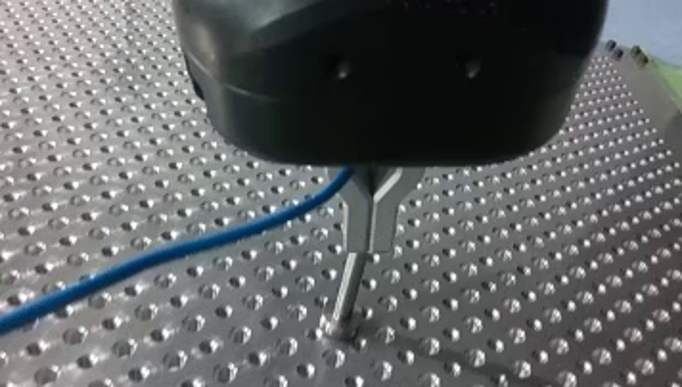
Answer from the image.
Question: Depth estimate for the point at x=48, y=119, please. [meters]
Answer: 0.347

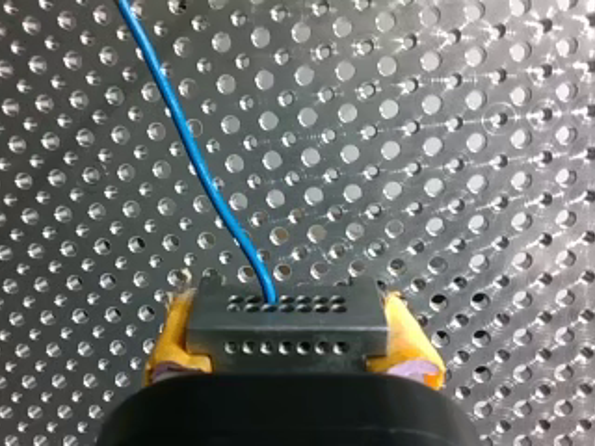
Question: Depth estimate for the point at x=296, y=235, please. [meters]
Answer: 0.295

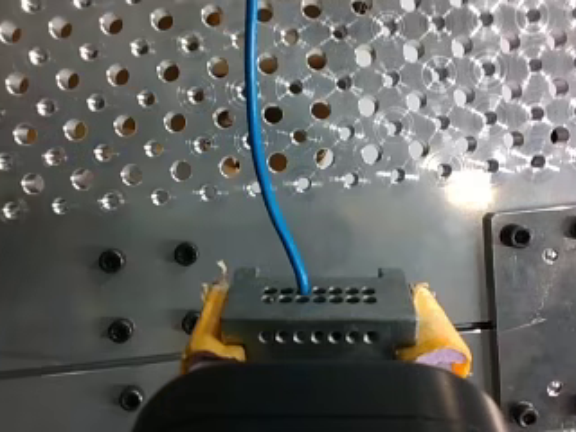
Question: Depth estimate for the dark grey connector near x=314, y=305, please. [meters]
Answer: 0.122

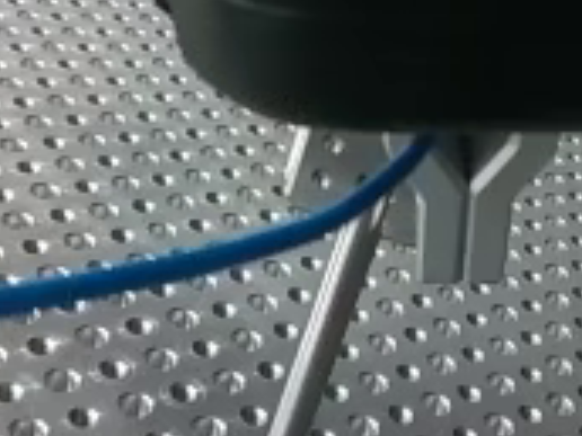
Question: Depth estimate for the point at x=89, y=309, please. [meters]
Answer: 0.305

